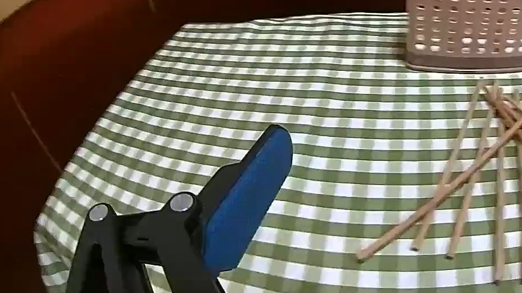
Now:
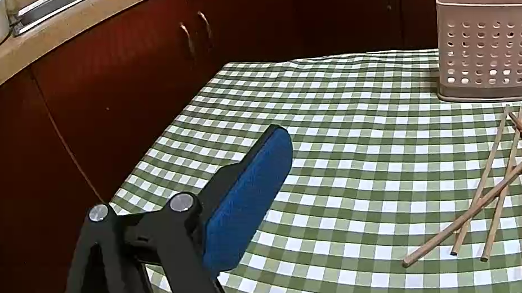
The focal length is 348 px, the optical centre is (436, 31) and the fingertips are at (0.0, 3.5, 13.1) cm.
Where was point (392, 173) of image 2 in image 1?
[349, 150]
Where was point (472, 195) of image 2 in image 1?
[437, 179]
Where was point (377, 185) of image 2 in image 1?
[331, 164]
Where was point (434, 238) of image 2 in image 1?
[393, 229]
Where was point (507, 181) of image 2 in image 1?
[478, 166]
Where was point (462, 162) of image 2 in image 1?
[428, 140]
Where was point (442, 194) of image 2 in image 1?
[404, 178]
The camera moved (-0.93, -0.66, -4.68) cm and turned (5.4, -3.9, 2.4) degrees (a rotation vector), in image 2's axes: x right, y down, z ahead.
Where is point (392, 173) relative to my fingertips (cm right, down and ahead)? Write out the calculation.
Match in image 1: (349, 150)
Lens distortion: too large to triangulate
Estimated depth ~ 35.7 cm
Right of the camera ~ -4.8 cm
Down from the camera ~ 15.6 cm
From the fingertips = (right, down, depth) - fingertips = (-4.8, 15.6, 35.7) - (0.0, 3.5, 13.1) = (-4.8, 12.1, 22.6) cm
Would the fingertips close on that exact spot? no
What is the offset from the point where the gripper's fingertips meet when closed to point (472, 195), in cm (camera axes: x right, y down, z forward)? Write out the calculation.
Match in image 1: (437, 179)
Lens distortion: too large to triangulate
Estimated depth ~ 32.6 cm
Right of the camera ~ 3.6 cm
Down from the camera ~ 16.8 cm
From the fingertips = (right, down, depth) - fingertips = (3.6, 16.8, 32.6) - (0.0, 3.5, 13.1) = (3.6, 13.3, 19.5) cm
Would the fingertips close on that exact spot? no
